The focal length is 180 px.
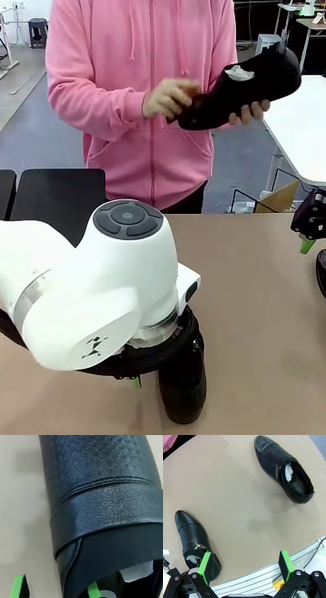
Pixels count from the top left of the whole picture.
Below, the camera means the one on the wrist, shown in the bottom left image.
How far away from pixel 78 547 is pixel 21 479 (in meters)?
0.10

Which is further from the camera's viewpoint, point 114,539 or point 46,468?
point 46,468

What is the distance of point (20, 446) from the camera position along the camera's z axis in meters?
0.14

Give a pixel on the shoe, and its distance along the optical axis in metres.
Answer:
(102, 481), 0.092 metres

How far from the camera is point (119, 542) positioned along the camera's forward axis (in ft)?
0.27

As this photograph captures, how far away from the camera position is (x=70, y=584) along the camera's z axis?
0.298 feet

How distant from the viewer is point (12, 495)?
0.15m

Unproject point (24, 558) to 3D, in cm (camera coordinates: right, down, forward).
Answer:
(-5.5, 4.1, 17.0)

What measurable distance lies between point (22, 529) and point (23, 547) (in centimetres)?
1.8

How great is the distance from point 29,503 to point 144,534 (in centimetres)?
10.9

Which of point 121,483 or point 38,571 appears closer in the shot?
point 121,483

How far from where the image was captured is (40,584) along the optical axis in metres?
0.18

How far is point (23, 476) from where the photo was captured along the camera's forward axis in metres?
0.15

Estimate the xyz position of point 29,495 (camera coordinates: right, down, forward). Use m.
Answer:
(-0.045, -0.019, 0.157)

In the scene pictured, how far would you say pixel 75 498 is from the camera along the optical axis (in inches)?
3.74

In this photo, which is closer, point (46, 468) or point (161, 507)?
point (161, 507)

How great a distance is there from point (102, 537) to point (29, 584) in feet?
0.42

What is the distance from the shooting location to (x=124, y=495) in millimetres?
89
